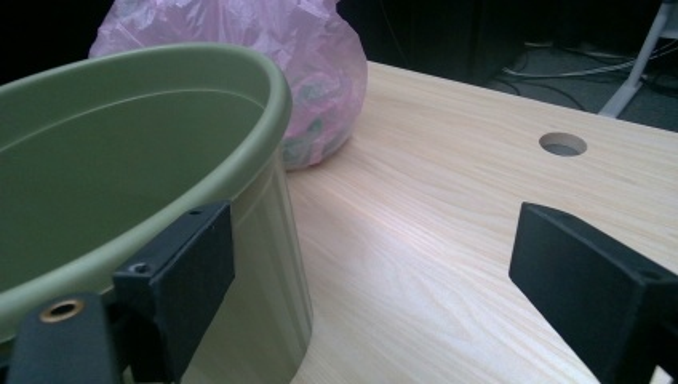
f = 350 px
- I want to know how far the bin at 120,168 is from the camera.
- 270 mm
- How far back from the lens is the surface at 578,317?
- 76 mm
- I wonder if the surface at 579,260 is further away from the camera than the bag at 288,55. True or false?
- false
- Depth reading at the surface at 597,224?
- 322 mm
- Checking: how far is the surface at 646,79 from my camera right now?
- 1728 mm
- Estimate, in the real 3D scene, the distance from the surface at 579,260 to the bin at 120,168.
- 298 mm
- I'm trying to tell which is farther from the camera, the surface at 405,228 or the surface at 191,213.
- the surface at 405,228
